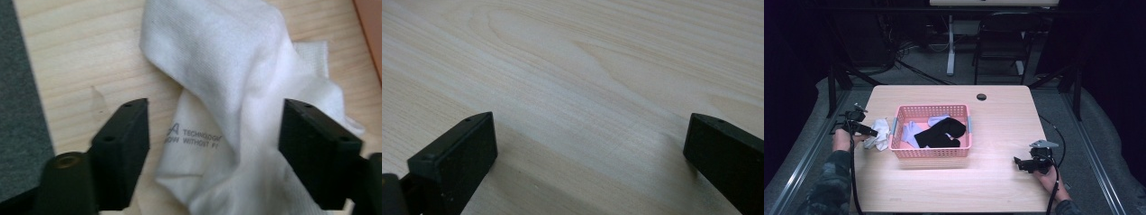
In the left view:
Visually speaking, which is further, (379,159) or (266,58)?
(266,58)

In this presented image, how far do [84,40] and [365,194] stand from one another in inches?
5.97

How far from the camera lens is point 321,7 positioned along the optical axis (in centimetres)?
15.2

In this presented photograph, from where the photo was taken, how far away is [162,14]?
0.426 ft

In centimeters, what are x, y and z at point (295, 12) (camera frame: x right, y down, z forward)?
(6.6, -6.0, 15.2)

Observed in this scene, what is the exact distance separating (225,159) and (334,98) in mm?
63

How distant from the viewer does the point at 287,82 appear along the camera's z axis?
123 mm

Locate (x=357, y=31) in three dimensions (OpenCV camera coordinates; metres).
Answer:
(0.106, -0.049, 0.152)

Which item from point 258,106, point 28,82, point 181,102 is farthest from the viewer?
point 28,82

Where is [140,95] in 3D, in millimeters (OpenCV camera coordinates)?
(-30, -7, 144)

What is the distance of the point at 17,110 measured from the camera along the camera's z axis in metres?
0.768

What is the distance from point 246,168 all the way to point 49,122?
11.3 cm

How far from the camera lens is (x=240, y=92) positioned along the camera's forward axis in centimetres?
11.7

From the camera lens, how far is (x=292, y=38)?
0.492 feet

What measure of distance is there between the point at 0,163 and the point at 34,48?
2.661ft

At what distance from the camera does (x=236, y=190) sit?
4.87 inches

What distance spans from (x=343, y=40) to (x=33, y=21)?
189mm

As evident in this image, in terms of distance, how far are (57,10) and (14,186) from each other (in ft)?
2.695

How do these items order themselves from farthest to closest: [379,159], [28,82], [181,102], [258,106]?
[28,82]
[181,102]
[258,106]
[379,159]

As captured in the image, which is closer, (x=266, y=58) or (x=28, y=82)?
(x=266, y=58)

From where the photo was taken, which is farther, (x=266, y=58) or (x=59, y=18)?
(x=59, y=18)

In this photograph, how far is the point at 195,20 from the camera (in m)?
0.121

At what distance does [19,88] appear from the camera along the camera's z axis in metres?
0.774
